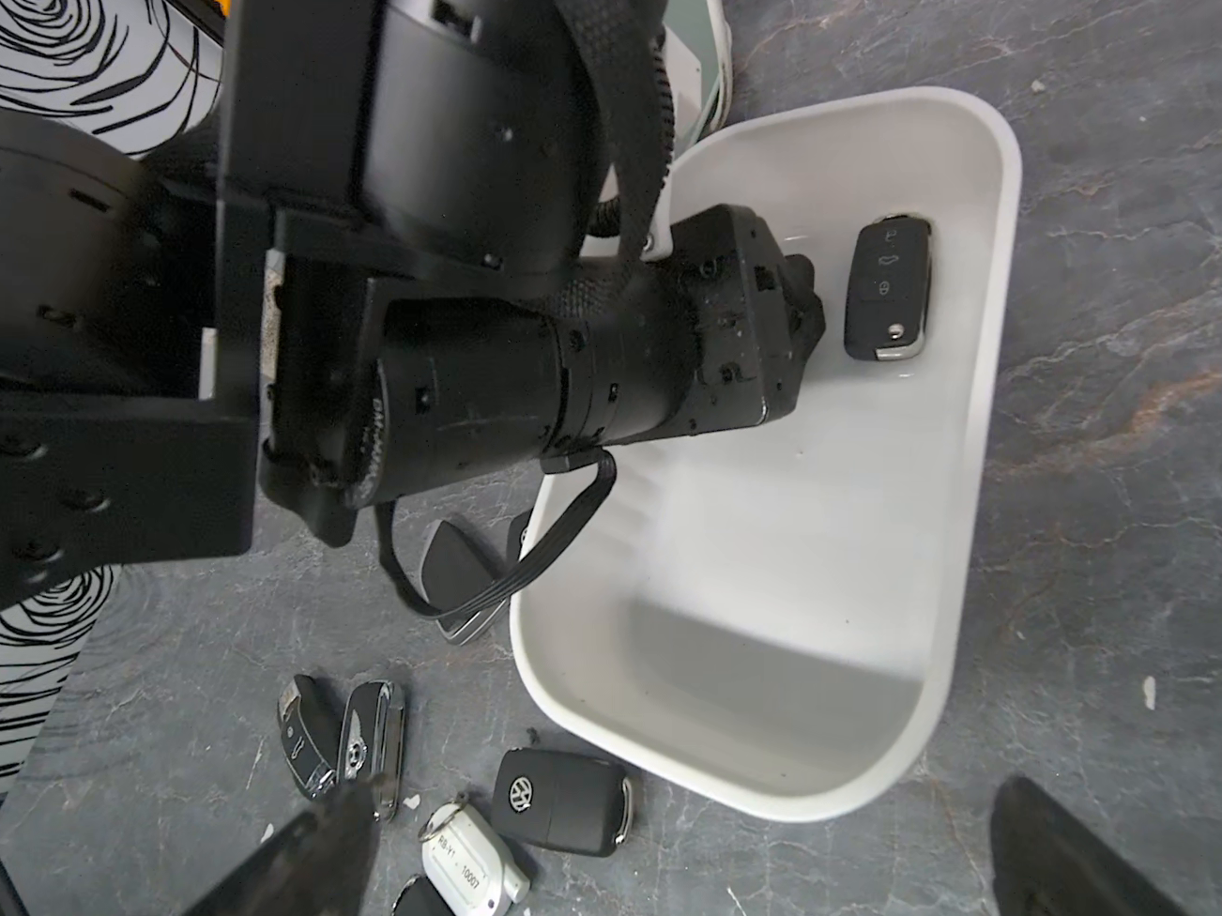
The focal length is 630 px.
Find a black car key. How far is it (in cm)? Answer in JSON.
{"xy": [887, 284], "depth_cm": 27.1}
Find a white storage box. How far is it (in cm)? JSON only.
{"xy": [737, 633], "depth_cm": 26.3}
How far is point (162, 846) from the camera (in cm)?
40.4
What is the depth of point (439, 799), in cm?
31.1
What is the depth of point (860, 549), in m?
0.251
